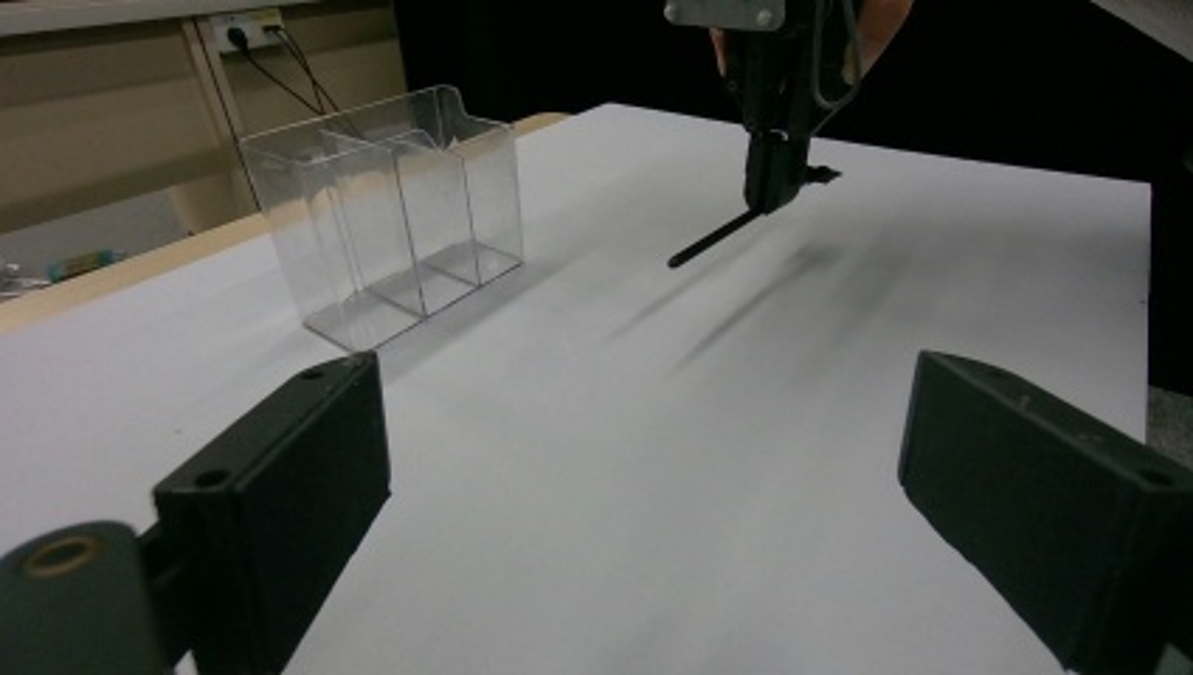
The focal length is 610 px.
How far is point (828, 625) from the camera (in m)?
0.188
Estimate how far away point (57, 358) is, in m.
0.311
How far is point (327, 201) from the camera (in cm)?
26.5
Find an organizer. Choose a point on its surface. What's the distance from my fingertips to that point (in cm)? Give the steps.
Where the fingertips would meet: pixel (648, 377), depth: about 11.4 cm
Organizer: pixel (384, 178), depth: about 28.1 cm
Forward = object depth - fingertip depth = 28.1 - 11.4 = 16.7 cm
Right of the fingertips: about -10.7 cm
Down from the fingertips: about -8.1 cm
Straight-line distance = sqrt(forward^2 + right^2 + down^2) = sqrt(16.7^2 + (-10.7)^2 + (-8.1)^2) = 21.4 cm
